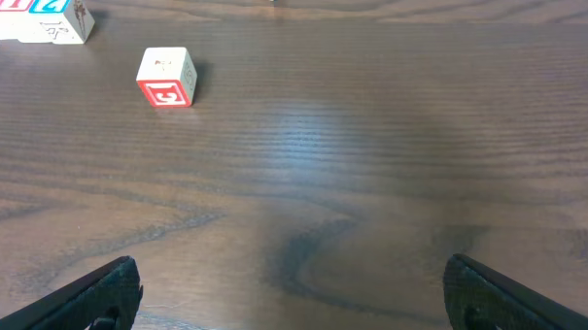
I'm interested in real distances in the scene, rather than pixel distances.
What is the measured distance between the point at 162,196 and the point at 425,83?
0.204m

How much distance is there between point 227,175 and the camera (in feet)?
0.677

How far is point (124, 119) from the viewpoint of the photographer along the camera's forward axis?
0.229 m

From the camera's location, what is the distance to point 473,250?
18.1cm

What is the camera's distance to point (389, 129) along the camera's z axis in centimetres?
22.1

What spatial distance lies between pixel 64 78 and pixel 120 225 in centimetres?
14.7

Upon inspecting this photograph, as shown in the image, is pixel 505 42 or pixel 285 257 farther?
pixel 505 42

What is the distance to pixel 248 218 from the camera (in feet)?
0.630

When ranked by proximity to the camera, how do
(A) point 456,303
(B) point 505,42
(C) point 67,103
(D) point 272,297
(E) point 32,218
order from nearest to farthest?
(A) point 456,303 < (D) point 272,297 < (E) point 32,218 < (C) point 67,103 < (B) point 505,42

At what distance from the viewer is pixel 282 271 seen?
177 millimetres

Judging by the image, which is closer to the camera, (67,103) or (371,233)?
(371,233)

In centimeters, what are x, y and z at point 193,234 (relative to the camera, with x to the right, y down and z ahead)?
(-6.0, 4.2, 18.8)

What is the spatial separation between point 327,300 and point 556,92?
0.225 meters

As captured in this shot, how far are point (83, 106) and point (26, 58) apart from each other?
0.085m

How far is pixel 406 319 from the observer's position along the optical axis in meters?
0.165

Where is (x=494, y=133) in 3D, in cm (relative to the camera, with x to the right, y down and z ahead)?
(13.7, -2.2, 21.8)

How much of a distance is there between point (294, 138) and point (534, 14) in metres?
0.242

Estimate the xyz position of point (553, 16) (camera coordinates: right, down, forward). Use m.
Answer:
(0.222, -0.128, 0.273)

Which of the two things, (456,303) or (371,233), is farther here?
(371,233)

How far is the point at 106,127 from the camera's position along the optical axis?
0.226 metres

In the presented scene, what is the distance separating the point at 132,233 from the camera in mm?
189

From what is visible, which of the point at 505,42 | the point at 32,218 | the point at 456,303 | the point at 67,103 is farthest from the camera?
the point at 505,42
